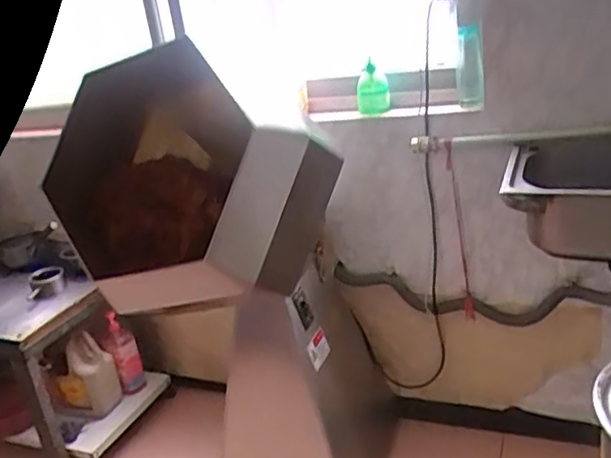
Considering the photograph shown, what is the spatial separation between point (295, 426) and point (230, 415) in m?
0.227

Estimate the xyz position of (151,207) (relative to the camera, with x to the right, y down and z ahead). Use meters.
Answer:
(-0.325, -0.045, 1.307)

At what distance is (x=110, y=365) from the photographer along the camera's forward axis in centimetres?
202.6

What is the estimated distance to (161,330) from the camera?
7.447 ft

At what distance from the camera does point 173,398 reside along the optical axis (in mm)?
2237

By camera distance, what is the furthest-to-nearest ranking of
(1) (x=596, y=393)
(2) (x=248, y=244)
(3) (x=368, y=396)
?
(3) (x=368, y=396), (2) (x=248, y=244), (1) (x=596, y=393)

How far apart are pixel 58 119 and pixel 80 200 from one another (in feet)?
4.233

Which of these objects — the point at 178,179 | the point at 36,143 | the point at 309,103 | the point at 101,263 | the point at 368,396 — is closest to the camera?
the point at 101,263

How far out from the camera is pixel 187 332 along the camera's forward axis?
2204 millimetres

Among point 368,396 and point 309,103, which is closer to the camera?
point 309,103

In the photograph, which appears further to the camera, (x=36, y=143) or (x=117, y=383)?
(x=36, y=143)

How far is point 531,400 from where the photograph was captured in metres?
1.759

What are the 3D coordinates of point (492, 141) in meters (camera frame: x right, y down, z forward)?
(0.433, -0.204, 1.438)

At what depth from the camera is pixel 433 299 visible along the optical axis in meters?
1.800

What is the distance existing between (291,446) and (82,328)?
79.4 cm

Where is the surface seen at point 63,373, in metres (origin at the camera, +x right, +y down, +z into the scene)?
(-0.792, 0.474, 2.030)

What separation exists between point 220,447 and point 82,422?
0.448m

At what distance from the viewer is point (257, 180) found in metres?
1.009

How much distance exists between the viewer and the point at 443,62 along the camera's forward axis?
5.254 ft

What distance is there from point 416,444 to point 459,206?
2.442ft

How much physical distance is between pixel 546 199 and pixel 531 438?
0.965 meters

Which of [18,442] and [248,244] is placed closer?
[248,244]

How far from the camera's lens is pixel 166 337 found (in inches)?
89.15
